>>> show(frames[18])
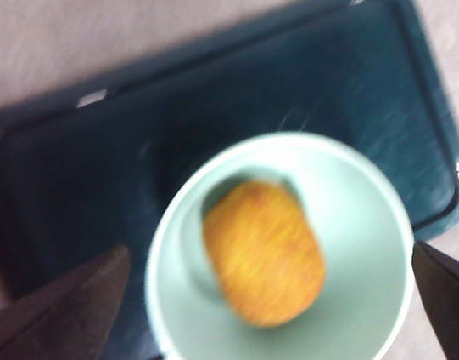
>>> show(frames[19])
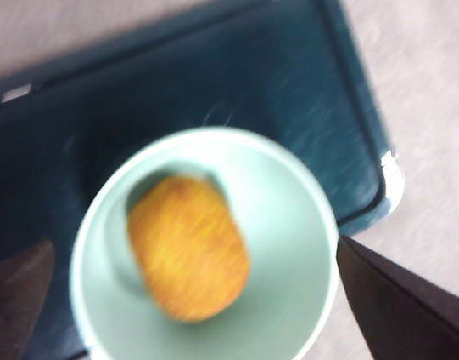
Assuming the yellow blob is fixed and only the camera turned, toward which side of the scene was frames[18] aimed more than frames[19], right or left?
left
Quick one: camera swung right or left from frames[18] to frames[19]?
right
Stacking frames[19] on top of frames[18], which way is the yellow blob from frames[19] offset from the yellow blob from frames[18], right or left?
left
